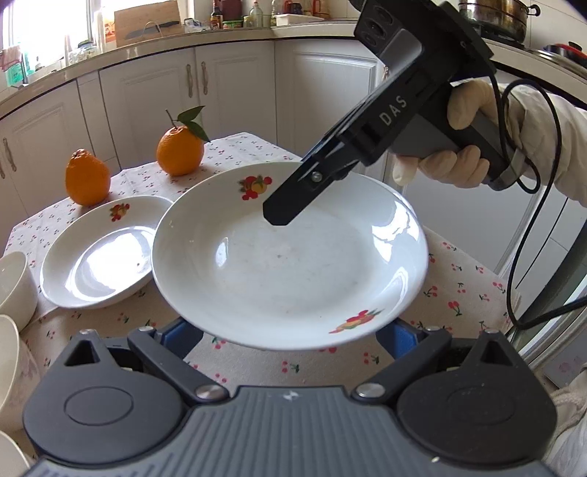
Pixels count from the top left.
Input: Work out how far pixel 447,243 is from the camera's viewpoint.
A: 17.7 centimeters B: 29.0 centimeters
Output: B
Input: Pixel 411,162 or pixel 423,46: which one is nearer the camera?
A: pixel 423,46 B: pixel 411,162
Output: A
Input: Which is at less depth: pixel 405,131 or pixel 426,364?
A: pixel 405,131 B: pixel 426,364
Output: B
Input: How far off is pixel 279,266 from pixel 405,131?
A: 12.8 centimeters B: 61.8 centimeters C: 28.1 centimeters
Output: A
